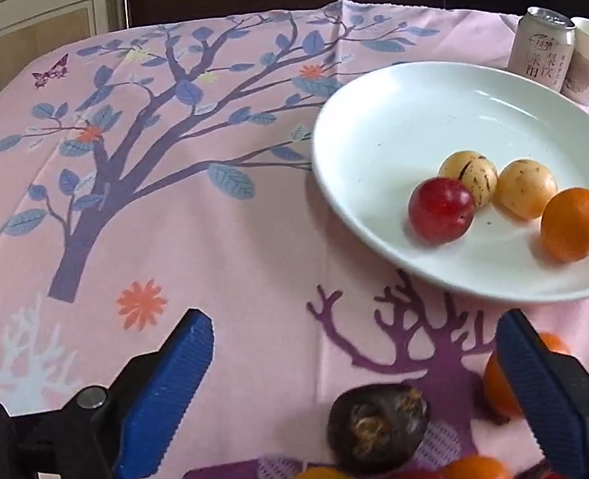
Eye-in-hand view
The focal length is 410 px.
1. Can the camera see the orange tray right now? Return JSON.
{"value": false}
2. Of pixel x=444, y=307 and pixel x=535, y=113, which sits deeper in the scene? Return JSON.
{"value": "pixel x=535, y=113"}
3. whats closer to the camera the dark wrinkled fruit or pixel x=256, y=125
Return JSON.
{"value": "dark wrinkled fruit"}
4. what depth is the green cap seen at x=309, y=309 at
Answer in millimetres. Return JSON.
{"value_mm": null}
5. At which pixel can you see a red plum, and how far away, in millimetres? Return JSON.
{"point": [441, 210], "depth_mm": 216}
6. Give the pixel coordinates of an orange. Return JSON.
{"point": [576, 224]}
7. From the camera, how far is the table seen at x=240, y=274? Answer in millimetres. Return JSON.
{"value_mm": 239}
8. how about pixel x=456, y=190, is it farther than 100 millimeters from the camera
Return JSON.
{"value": true}
